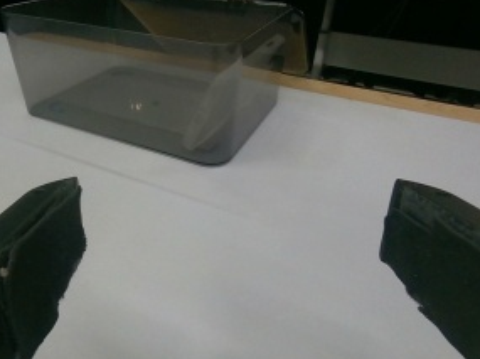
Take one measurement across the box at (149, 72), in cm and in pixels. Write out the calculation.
True size ≈ 24.4 cm
Edges: (14, 59), (275, 85)
Apparent size = sqrt((275 - 14)^2 + (85 - 59)^2) = 262 px
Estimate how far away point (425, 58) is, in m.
1.52
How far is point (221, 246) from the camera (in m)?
0.23
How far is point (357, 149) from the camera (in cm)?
32.6
